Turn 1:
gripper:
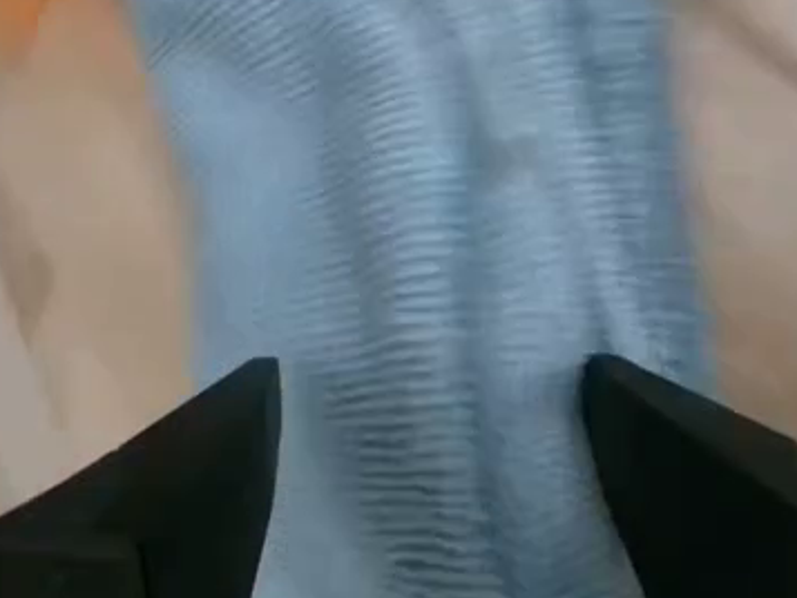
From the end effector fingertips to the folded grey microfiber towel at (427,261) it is 2.6 centimeters.
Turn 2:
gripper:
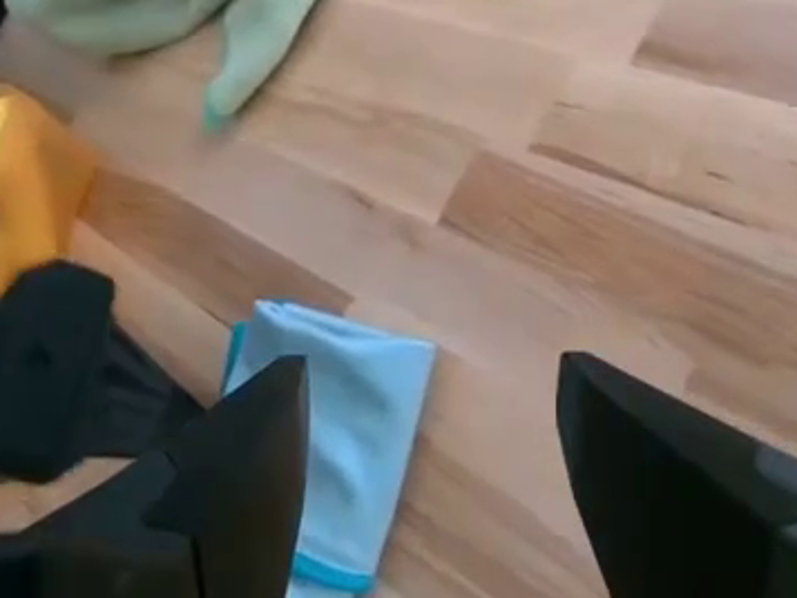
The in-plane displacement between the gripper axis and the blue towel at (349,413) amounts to 1.9 centimeters left and 9.7 centimeters down.
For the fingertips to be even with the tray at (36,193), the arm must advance 32.9 centimeters.
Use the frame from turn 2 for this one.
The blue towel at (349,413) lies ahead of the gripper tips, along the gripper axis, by 14.5 centimeters.
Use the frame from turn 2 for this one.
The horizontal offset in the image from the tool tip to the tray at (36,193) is 21.4 centimeters left.
